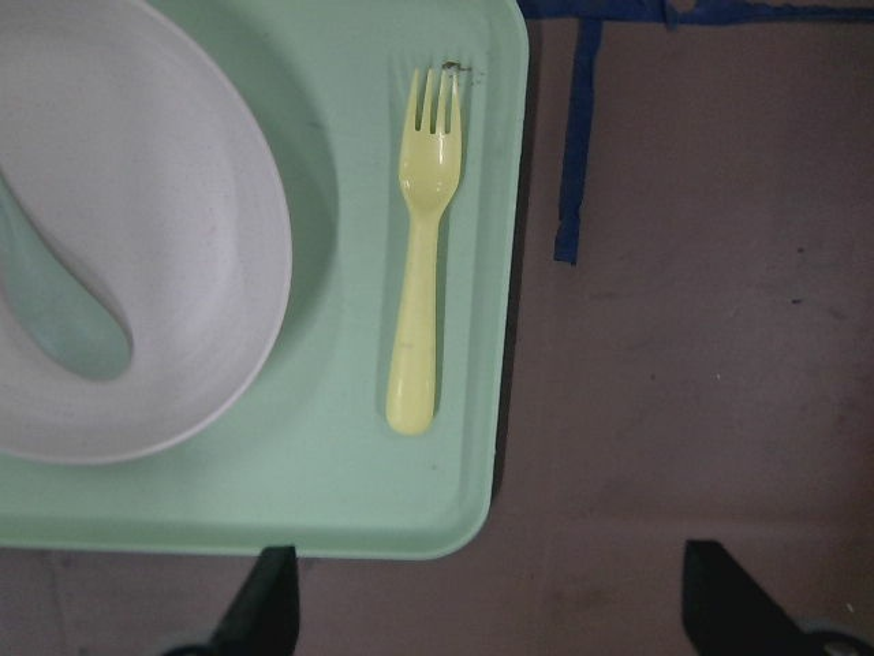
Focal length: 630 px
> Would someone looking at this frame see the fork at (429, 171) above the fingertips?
Yes.
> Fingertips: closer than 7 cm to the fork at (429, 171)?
no
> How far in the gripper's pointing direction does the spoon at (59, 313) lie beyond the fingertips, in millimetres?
124 mm or so.
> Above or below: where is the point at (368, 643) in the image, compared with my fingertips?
In the image, the point at (368, 643) is below the fingertips.
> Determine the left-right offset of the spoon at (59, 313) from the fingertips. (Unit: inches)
Approximately 7.1 in left.
